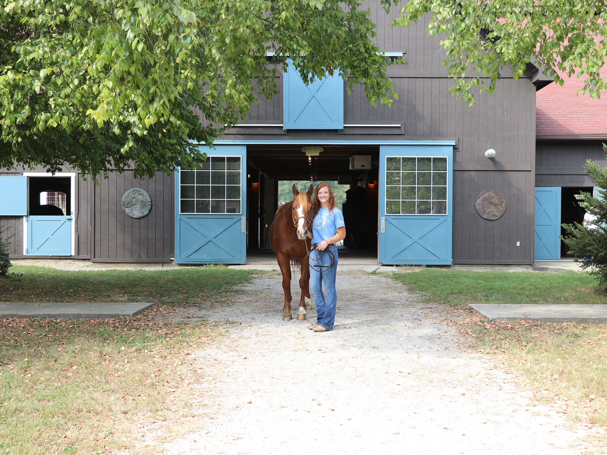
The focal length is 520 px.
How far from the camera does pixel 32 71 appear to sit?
4.72 metres

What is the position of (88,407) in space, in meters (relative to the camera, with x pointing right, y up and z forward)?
(-1.39, -1.17, 3.38)

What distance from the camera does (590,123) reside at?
14023 mm

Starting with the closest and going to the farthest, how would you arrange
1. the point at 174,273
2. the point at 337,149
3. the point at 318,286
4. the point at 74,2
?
the point at 74,2, the point at 318,286, the point at 174,273, the point at 337,149

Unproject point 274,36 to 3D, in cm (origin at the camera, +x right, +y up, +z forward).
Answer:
(-35, 234, 640)

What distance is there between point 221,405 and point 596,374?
112 inches

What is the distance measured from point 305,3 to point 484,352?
12.2 feet

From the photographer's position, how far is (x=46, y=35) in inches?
194

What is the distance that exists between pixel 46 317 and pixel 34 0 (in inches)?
139

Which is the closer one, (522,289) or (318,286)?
(318,286)

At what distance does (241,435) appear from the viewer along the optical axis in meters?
3.07

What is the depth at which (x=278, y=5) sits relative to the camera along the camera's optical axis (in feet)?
18.2

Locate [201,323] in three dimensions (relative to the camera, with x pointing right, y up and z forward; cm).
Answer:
(-117, -111, 603)

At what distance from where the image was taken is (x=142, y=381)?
3.94m

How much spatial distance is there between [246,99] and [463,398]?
3469 mm

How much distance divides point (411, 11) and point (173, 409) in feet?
15.8

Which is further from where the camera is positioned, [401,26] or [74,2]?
[401,26]

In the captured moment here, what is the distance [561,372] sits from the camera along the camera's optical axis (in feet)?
13.5

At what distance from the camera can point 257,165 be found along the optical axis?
1853cm

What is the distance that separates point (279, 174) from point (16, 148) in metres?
16.4

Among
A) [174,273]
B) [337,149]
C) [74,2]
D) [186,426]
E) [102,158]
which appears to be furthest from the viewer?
[337,149]

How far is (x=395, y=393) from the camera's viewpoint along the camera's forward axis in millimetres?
3779
